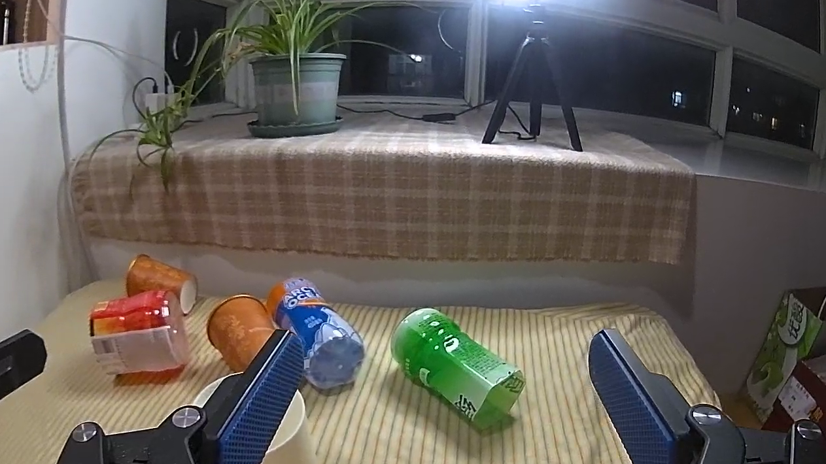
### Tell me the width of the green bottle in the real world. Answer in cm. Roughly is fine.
6 centimetres.

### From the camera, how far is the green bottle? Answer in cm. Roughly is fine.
33 centimetres.

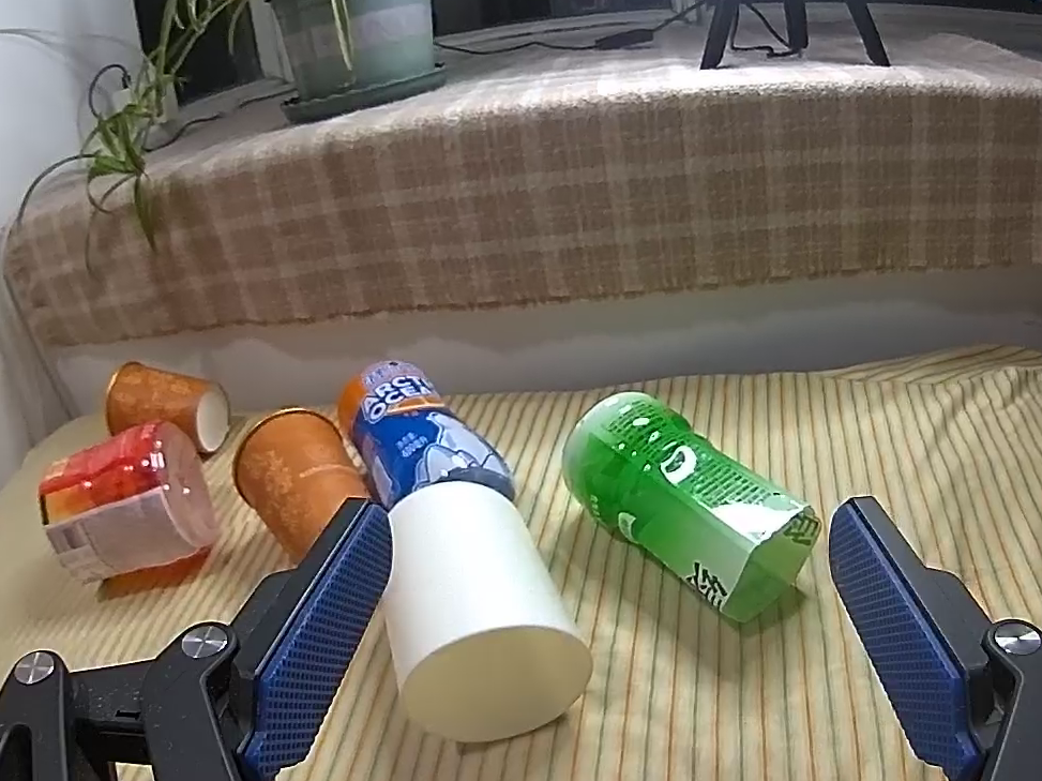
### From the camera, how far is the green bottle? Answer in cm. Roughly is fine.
28 centimetres.

